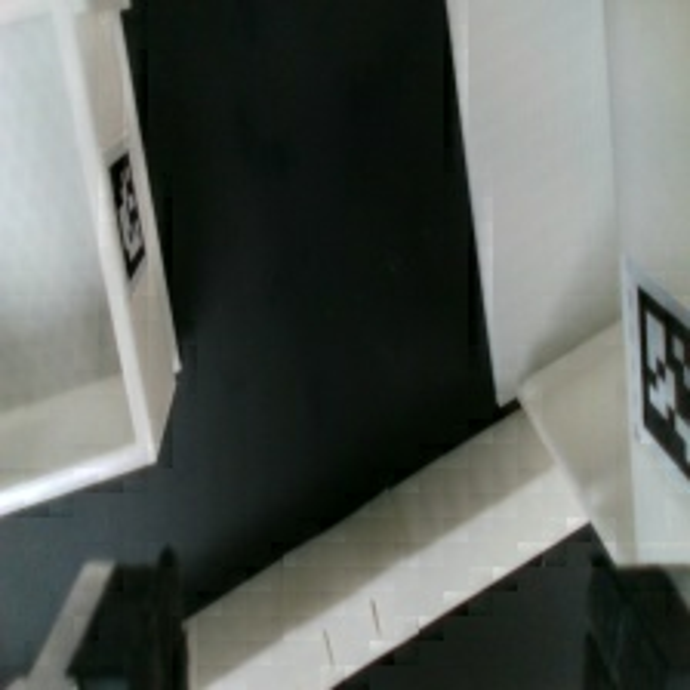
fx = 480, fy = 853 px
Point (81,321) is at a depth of 183 millimeters.
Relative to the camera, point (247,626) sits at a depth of 201 millimeters.
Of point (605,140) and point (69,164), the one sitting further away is point (605,140).
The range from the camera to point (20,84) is 164 millimeters.
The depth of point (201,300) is 189 millimeters.
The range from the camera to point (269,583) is 211 millimeters.
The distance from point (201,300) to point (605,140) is 166 millimeters.
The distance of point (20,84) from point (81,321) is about 50 millimeters.
